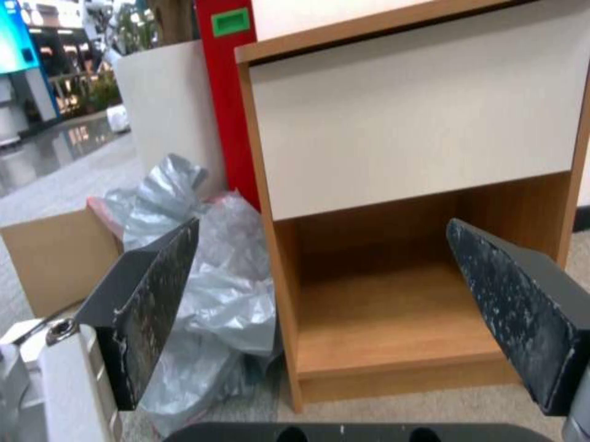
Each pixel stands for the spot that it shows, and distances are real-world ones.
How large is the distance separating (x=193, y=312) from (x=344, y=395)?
0.865 ft

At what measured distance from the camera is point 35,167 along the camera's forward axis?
2.738m

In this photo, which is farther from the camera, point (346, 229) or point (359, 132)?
point (346, 229)

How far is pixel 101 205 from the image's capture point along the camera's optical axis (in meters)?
0.741

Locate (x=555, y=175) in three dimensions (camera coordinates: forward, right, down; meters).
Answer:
(0.377, 0.329, -0.042)

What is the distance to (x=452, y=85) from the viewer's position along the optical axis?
12.74 inches

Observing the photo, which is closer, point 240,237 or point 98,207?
point 240,237

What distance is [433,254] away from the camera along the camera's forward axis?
0.633m

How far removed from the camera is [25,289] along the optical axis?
758mm

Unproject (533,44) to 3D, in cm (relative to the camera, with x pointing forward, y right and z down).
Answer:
(30.4, 24.2, -13.4)

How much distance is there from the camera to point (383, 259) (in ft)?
2.133

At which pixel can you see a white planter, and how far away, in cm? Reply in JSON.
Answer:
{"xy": [165, 104], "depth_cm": 87.1}

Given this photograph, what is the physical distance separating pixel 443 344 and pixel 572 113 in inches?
11.06

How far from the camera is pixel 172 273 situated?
0.330ft

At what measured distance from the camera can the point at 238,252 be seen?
20.74 inches

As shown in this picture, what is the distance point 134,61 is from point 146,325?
0.921 meters

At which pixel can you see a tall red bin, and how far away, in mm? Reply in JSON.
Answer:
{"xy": [224, 93], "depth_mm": 794}

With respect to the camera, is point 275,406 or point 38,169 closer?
point 275,406

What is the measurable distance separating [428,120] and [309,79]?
138 millimetres
